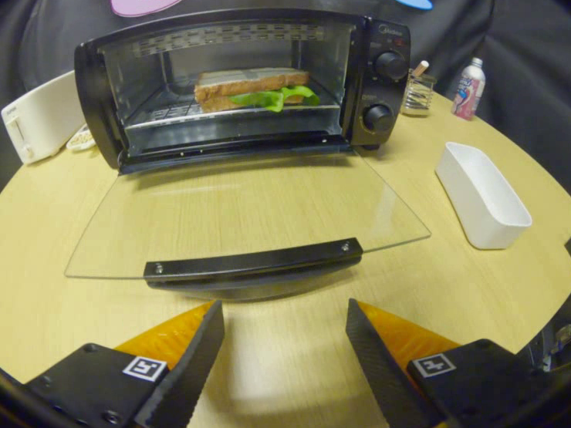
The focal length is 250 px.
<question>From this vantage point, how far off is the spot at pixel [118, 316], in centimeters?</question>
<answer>14.9 centimeters</answer>
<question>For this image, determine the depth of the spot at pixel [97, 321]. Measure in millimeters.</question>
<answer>143 millimeters</answer>
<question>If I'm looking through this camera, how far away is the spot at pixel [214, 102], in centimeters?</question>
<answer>20.7 centimeters</answer>
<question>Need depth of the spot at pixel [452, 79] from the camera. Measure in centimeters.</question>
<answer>70.1 centimeters</answer>
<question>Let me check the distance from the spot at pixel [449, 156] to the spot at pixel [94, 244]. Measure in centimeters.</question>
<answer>39.3 centimeters</answer>
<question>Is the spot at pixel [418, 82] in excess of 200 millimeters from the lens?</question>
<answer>yes</answer>
